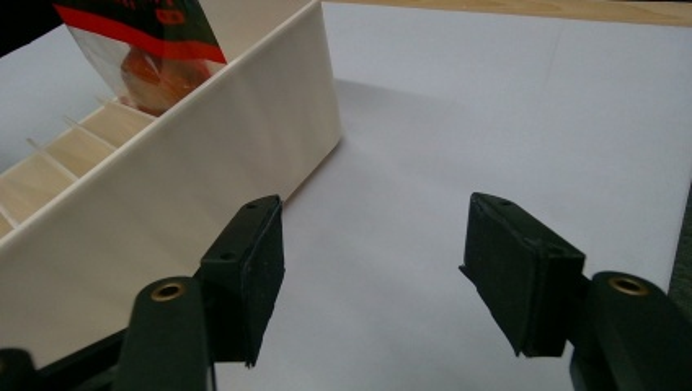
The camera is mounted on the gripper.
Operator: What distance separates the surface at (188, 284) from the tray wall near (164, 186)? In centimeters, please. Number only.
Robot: 8.3
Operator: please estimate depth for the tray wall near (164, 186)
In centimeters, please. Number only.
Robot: 13.7
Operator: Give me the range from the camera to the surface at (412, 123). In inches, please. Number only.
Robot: 9.3
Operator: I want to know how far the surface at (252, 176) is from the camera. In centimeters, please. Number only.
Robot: 17.6
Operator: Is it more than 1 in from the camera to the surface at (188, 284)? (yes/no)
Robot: Yes.
